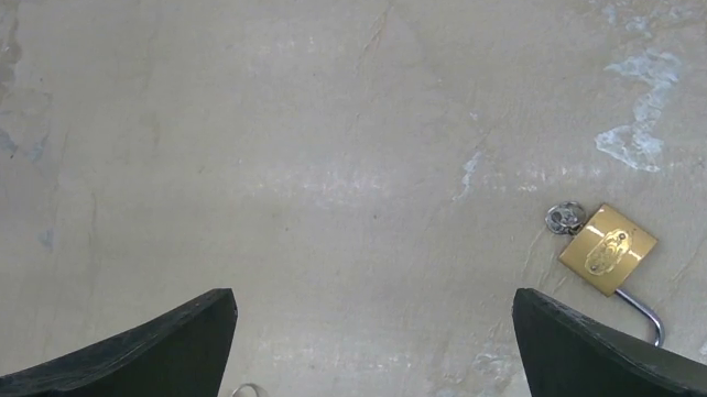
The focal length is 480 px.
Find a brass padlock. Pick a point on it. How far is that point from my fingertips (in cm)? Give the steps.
Where the fingertips would meet: at (371, 305), depth: about 14.8 cm
Brass padlock: at (607, 250), depth: about 23.2 cm
Ahead = object depth - fingertip depth = 23.2 - 14.8 = 8.4 cm
Right of the fingertips: about 11.4 cm
Down from the fingertips: about -1.2 cm
Straight-line distance = sqrt(ahead^2 + right^2 + down^2) = sqrt(8.4^2 + 11.4^2 + (-1.2)^2) = 14.2 cm
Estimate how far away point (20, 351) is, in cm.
38.9
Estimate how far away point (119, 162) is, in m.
0.35
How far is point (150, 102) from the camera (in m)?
0.34
